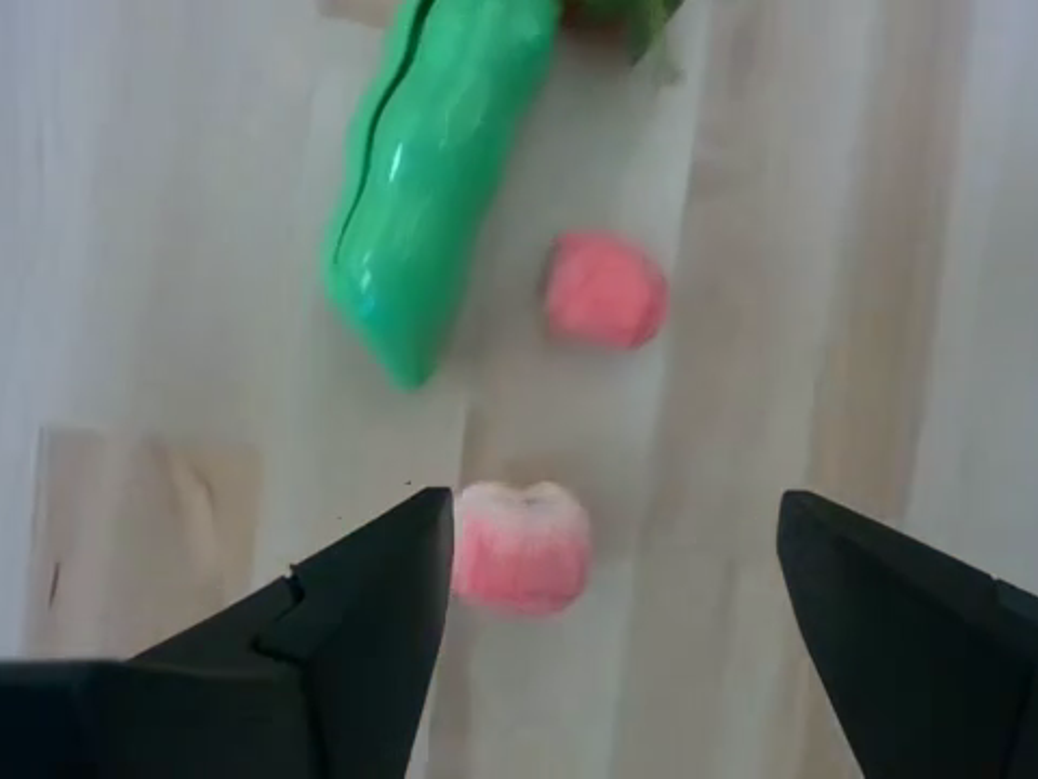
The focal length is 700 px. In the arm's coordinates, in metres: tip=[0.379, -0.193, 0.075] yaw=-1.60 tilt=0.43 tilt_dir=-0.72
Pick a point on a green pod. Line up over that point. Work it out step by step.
Green pod: at (470, 46)
Where the gripper would land: (534, 477)
Error right in the image ≈ -0.019 m
Error up in the image ≈ 0.085 m
Image right, in the arm's axes = (cos(yaw), sin(yaw)) = (cos(-1.60), sin(-1.60)) = (-0.029, -1.000)
Image up, in the arm's axes = (-sin(yaw), cos(yaw)) = (1.000, -0.029)
Move = error right · image right + error up · image up = -0.019 · (-0.029, -1.000) + 0.085 · (1.000, -0.029) = (0.086, 0.017) m
New position = tip + move = (0.379, -0.193) + (0.086, 0.017) = (0.465, -0.176) m
Distance to move = √(0.086² + 0.017²) = 0.088 m
Already lined up (within 0.02 m)? 0.088 ≥ 0.02, so no
